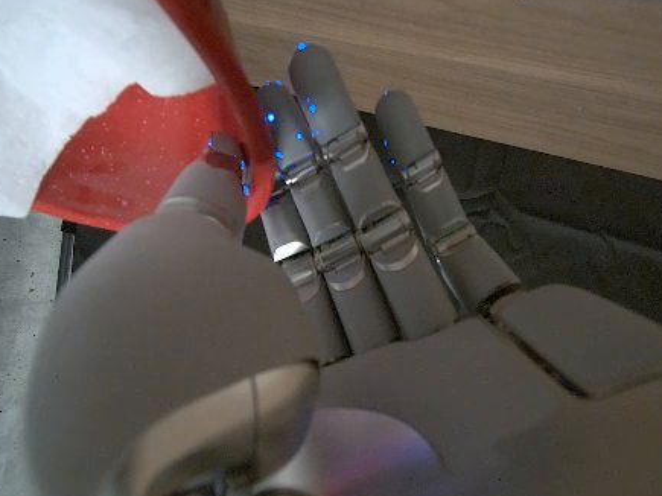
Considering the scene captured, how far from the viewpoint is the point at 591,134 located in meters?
0.329

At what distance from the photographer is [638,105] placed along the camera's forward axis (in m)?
0.262

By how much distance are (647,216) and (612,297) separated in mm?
88

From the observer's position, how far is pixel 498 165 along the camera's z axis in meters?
0.419

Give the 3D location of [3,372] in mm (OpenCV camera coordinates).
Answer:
(-709, 248, 731)

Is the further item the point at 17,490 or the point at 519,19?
the point at 17,490

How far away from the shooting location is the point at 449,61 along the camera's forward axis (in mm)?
291

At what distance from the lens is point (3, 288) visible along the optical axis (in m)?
0.690

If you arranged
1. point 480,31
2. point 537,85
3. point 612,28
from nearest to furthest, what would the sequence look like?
point 612,28 → point 480,31 → point 537,85

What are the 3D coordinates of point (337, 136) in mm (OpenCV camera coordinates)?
(2, -35, 118)

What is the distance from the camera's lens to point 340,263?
0.388ft

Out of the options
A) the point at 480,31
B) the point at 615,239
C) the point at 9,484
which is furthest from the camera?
the point at 9,484

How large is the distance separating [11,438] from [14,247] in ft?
1.442

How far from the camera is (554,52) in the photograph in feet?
0.779

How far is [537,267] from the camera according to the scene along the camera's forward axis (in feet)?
1.311

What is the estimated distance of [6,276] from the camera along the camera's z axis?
689 mm

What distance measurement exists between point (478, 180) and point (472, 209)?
3.4cm

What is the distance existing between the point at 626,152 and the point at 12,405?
117.9cm

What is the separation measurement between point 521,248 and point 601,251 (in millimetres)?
82

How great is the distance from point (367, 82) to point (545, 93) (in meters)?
0.178

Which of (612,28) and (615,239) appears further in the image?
(615,239)

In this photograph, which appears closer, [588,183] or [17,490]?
[588,183]

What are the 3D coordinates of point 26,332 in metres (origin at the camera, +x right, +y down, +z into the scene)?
(-0.673, 0.173, 0.749)
